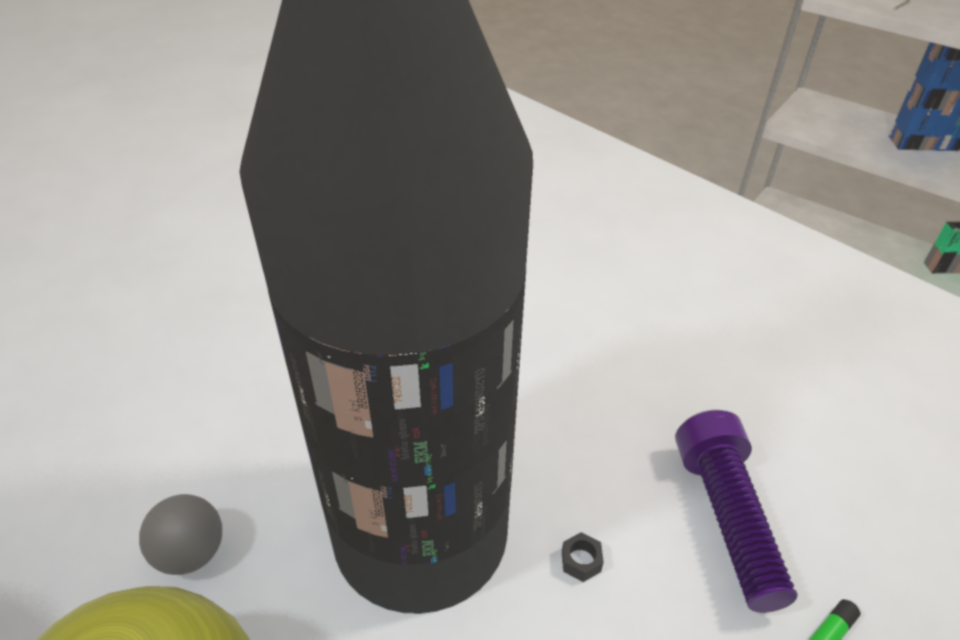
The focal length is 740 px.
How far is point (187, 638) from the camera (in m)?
0.223
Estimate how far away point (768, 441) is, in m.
0.360
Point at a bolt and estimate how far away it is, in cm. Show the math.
Pixel: (736, 506)
Opposite edges: (699, 412), (783, 608)
Span in the image = √((783 − 699)² + (608 − 412)²) = 213 px
Physical span ≈ 8.6 cm
Depth = focal length × physical span / span in the image = 740 × 8.6 / 213 = 29.9 cm
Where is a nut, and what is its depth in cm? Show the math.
Pixel: (585, 546)
Opposite edges: (579, 533), (585, 580)
Span in the image = √((585 − 579)² + (580 − 533)²) = 47 px
Physical span ≈ 1.9 cm
Depth = focal length × physical span / span in the image = 740 × 1.9 / 47 = 29.9 cm
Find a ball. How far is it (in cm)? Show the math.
Pixel: (180, 534)
Opposite edges: (181, 494), (181, 574)
Span in the image = 574 − 494 = 80 px
Physical span ≈ 3.1 cm
Depth = focal length × physical span / span in the image = 740 × 3.1 / 80 = 28.7 cm
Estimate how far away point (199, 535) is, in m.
0.292
